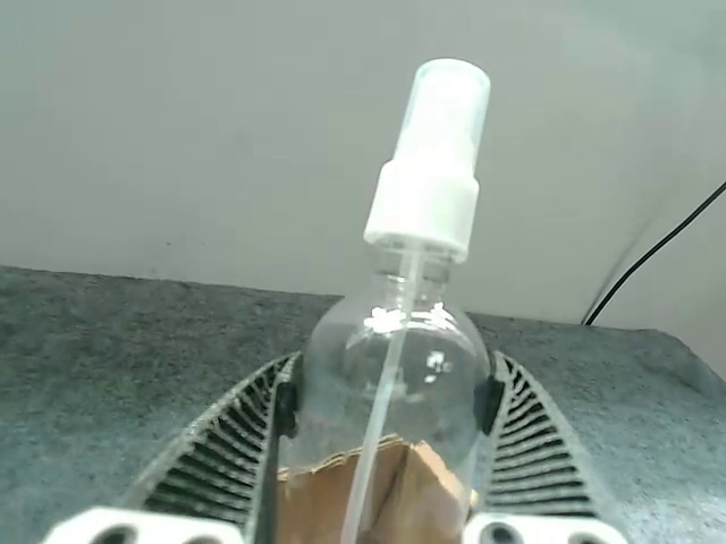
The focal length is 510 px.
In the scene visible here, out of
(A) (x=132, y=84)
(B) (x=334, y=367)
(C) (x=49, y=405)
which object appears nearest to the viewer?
(B) (x=334, y=367)

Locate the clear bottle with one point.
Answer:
[386,374]

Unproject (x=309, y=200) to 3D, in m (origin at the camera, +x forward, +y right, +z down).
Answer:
(0.297, -0.039, -0.042)

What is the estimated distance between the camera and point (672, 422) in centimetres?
30.8

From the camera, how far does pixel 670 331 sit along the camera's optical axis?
0.451 meters

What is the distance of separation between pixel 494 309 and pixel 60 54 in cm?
30.1

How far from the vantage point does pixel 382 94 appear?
0.930 ft

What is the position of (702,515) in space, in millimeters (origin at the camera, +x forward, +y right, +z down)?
(237, 152, 113)

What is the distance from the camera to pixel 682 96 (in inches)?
13.45

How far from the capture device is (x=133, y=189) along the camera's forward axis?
10.46 inches

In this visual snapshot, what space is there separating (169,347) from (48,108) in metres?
0.125

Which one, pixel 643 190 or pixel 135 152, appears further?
pixel 643 190

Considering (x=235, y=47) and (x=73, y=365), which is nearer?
(x=73, y=365)

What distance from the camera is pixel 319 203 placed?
0.300m

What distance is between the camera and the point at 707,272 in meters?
0.431

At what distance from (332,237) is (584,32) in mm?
191

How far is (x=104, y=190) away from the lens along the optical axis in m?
0.262

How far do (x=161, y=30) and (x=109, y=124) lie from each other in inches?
2.03
